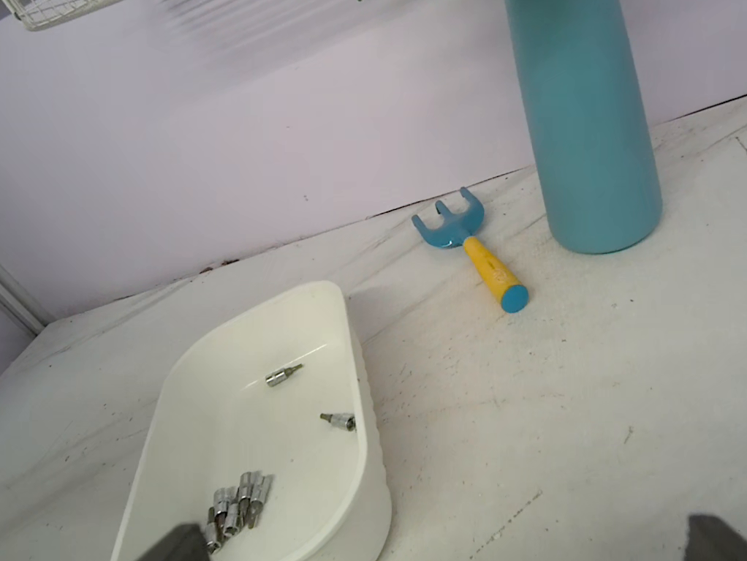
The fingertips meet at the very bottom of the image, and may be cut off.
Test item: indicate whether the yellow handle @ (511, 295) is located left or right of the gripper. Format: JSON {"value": "right"}
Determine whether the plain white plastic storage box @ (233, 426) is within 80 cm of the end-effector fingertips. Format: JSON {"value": true}
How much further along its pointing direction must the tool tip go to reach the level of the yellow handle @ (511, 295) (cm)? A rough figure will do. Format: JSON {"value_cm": 29}
